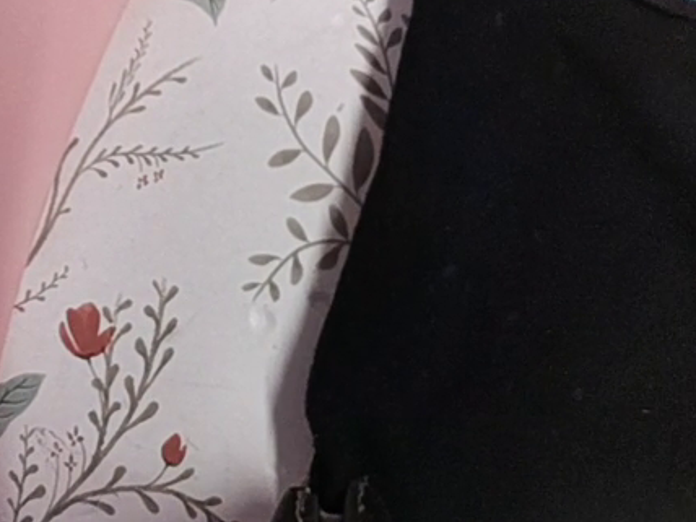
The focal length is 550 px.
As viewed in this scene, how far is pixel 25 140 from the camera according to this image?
0.089m

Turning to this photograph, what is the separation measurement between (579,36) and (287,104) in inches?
2.77

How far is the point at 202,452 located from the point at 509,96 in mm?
98

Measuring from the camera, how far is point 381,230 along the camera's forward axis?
0.354 ft

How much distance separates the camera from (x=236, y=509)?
101 millimetres

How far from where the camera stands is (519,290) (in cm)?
10.7

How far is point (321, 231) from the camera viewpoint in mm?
111

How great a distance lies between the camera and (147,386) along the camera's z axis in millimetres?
104

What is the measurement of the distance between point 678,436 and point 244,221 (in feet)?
0.340

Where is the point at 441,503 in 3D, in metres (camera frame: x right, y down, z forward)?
(0.018, 0.047, 0.099)

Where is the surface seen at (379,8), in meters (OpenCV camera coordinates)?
(0.008, -0.059, 0.121)

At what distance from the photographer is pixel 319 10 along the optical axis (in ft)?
0.395

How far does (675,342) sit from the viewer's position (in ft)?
0.344

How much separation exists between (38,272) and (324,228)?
0.063 meters

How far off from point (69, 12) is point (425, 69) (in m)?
0.074

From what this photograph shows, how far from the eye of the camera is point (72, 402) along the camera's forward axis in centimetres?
10.3

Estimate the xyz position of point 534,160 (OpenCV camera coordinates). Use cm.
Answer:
(3.9, -2.1, 11.1)

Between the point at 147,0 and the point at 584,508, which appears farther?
the point at 147,0

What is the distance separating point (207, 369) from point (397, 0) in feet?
0.308
